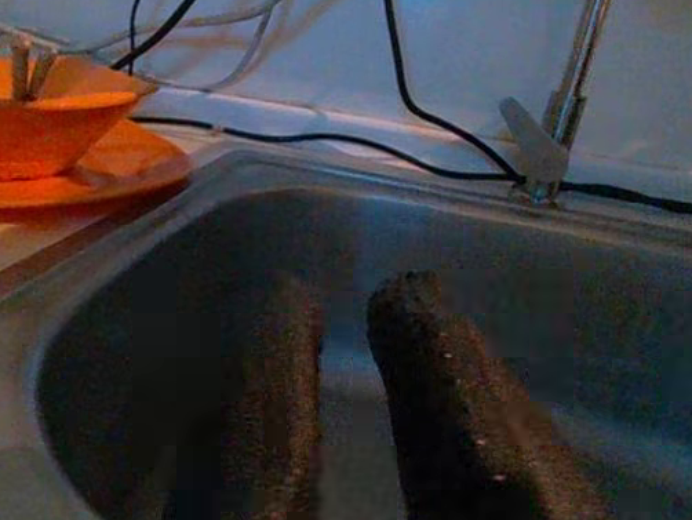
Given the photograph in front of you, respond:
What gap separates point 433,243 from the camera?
0.423 meters

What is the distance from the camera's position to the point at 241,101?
1.644 ft

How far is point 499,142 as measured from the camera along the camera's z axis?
1.548 ft

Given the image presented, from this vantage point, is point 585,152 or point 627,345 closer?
point 627,345

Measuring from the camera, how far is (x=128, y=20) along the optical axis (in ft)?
1.603

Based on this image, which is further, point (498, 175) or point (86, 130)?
point (498, 175)

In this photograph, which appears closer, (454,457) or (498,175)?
(454,457)

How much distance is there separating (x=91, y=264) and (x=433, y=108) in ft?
1.087

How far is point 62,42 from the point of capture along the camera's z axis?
20.05 inches

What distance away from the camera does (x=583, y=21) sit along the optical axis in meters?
0.395

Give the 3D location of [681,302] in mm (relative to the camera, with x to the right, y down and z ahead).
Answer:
(235, 30, 403)

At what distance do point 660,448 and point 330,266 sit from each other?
0.278 m

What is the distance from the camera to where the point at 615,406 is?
43.3cm

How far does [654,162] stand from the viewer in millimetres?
479

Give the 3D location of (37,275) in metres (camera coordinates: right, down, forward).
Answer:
(-0.129, 0.007, 0.223)

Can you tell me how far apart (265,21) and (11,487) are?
436 millimetres

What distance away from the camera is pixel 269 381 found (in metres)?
0.068

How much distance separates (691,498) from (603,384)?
0.092 metres

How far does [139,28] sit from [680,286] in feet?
1.592

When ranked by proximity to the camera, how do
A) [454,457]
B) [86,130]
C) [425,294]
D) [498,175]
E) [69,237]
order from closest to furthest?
[454,457], [425,294], [69,237], [86,130], [498,175]

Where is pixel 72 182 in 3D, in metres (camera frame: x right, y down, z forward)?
(-0.164, -0.046, 0.319)

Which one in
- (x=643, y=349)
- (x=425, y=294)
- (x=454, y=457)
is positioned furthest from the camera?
(x=643, y=349)
